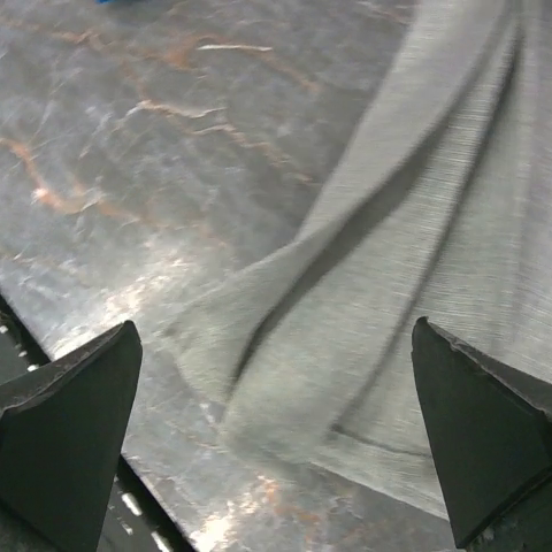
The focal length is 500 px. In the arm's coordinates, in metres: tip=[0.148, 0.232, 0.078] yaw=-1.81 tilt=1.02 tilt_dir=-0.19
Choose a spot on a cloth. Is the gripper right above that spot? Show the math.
Cloth: at (542, 209)
Where the gripper would land: (287, 336)
Error right in the picture ≈ 0.111 m
Error up in the picture ≈ 0.055 m
Picture right, in the arm's axes = (cos(yaw), sin(yaw)) = (cos(-1.81), sin(-1.81)) = (-0.237, -0.972)
Picture up, in the arm's axes = (-sin(yaw), cos(yaw)) = (0.972, -0.237)
Move = error right × picture right + error up × picture up = 0.111 × (-0.237, -0.972) + 0.055 × (0.972, -0.237) = (0.027, -0.121) m
New position = tip + move = (0.148, 0.232) + (0.027, -0.121) = (0.175, 0.111) m
Length of the move = √(0.027² + (-0.121)²) = 0.124 m
Lined up (within 0.02 m)? 0.124 ≥ 0.02, so no
